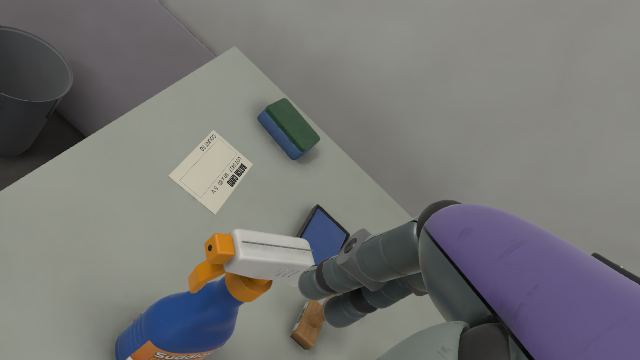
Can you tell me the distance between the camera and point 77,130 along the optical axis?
1522 mm

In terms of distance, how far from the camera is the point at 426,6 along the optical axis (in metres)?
1.03

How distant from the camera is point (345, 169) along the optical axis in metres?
0.89

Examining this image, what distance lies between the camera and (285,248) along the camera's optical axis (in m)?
0.35

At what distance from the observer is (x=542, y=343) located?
0.226 ft

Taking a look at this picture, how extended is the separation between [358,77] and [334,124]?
143 millimetres

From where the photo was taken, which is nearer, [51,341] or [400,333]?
[51,341]

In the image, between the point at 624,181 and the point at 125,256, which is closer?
the point at 125,256

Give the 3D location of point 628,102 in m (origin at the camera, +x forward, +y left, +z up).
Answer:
(1.001, -0.632, 0.159)

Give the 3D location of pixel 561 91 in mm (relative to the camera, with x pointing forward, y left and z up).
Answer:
(1031, -509, 187)

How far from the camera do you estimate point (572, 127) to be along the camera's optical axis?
106.1cm

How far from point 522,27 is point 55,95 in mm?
1183

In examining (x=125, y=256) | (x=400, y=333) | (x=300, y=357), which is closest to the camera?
(x=125, y=256)

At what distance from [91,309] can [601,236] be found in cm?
113.4

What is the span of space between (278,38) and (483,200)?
2.102 ft

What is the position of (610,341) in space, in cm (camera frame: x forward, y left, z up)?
(6.3, -3.8, -2.1)

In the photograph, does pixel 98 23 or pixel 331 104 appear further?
pixel 98 23

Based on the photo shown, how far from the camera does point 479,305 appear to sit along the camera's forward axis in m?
0.09

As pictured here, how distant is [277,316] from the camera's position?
603 millimetres

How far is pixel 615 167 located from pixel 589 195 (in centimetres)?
8.6

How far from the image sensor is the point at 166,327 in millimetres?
401

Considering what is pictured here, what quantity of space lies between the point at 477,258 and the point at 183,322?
35.0 centimetres

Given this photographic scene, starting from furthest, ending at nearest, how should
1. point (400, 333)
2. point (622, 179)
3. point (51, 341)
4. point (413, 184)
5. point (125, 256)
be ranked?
point (413, 184) → point (622, 179) → point (400, 333) → point (125, 256) → point (51, 341)
